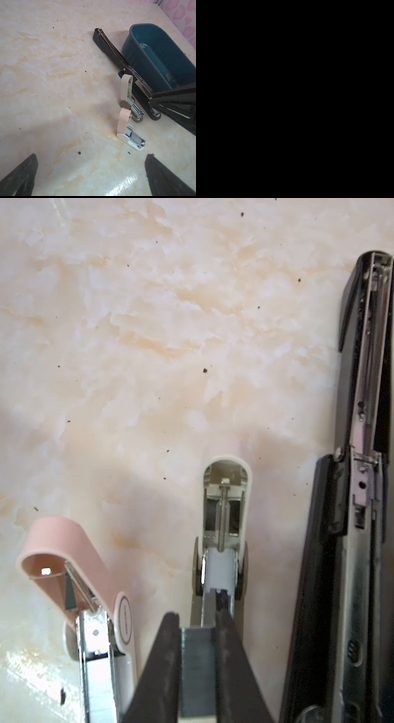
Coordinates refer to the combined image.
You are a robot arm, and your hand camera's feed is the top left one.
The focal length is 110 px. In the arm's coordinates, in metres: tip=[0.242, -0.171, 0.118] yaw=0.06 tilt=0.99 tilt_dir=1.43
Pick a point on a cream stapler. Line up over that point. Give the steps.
Cream stapler: pixel (125, 88)
Where the gripper would land: (69, 160)
Offset right in the image ≈ 0.097 m
Offset up in the image ≈ 0.123 m
Image right, in the arm's axes = (cos(yaw), sin(yaw)) = (cos(0.06), sin(0.06)) = (0.998, 0.060)
Image up, in the arm's axes = (-sin(yaw), cos(yaw)) = (-0.060, 0.998)
Move = offset right * image right + offset up * image up = 0.097 * (0.998, 0.060) + 0.123 * (-0.060, 0.998) = (0.089, 0.129) m
New position = tip + move = (0.242, -0.171) + (0.089, 0.129) = (0.331, -0.042) m
Distance to move = sqrt(0.089^2 + 0.129^2) = 0.157 m
Lined up to begin with (within 0.02 m)? 0.157 >= 0.02, so no
